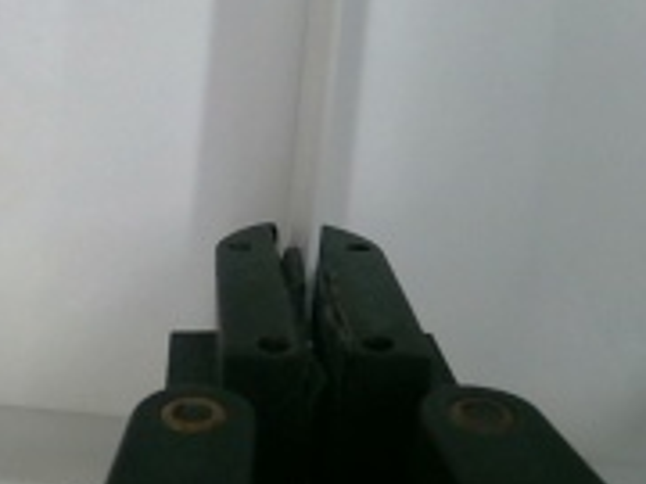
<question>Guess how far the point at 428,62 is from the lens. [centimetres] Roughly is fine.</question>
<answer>Roughly 16cm from the viewpoint.</answer>
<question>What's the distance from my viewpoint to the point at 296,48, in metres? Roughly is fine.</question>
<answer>The point at 296,48 sits about 0.15m away.</answer>
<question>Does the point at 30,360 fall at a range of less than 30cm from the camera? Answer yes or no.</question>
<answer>yes</answer>
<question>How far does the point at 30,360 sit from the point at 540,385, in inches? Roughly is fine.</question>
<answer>Looks like 4in.</answer>
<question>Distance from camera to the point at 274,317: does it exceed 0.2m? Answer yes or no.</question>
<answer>no</answer>
